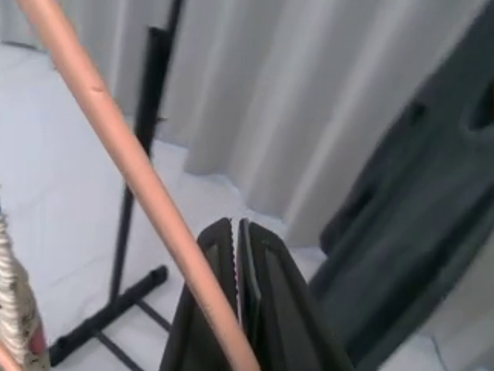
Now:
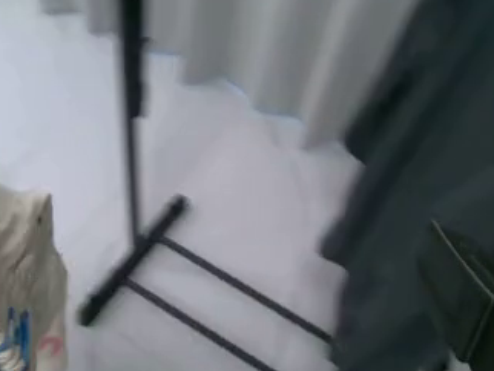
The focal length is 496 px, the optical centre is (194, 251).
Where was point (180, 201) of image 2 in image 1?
[163, 272]
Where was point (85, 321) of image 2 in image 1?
[52, 361]
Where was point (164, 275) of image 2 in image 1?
[134, 334]
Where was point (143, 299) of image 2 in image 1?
[109, 352]
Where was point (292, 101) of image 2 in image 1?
[279, 205]
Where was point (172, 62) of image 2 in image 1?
[180, 152]
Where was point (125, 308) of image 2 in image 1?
[90, 358]
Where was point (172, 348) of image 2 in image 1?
out of view
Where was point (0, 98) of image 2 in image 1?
[21, 152]
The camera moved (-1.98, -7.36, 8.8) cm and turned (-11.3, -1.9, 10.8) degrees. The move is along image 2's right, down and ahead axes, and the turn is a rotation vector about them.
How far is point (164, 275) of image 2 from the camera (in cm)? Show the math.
Match in image 1: (134, 334)
Lens distortion: small
Corrected for the turn = (134, 334) rotated by (11.3, 1.9, -10.8) degrees = (159, 244)
Parallax in y = 244 − 275 = -31 px
Pixels from centre = 244 − 251 = -7 px
Depth = (focal length × move down − pixels from centre × move ahead) ÷ parallax = (496 × (-7.36) − (-7) × 8.8) ÷ (-31) = (-3650.56 − (-61.6)) ÷ (-31) = -3588.96 ÷ (-31) = 115.8 cm
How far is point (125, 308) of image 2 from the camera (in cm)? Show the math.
Match in image 1: (90, 358)
Lens distortion: small
Corrected for the turn = (90, 358) rotated by (11.3, 1.9, -10.8) degrees = (122, 274)
Parallax in y = 274 − 308 = -34 px
Pixels from centre = 274 − 251 = 23 px
Depth = (focal length × move down − pixels from centre × move ahead) ÷ parallax = (496 × (-7.36) − 23 × 8.8) ÷ (-34) = (-3650.56 − 202.4) ÷ (-34) = -3852.96 ÷ (-34) = 113.3 cm
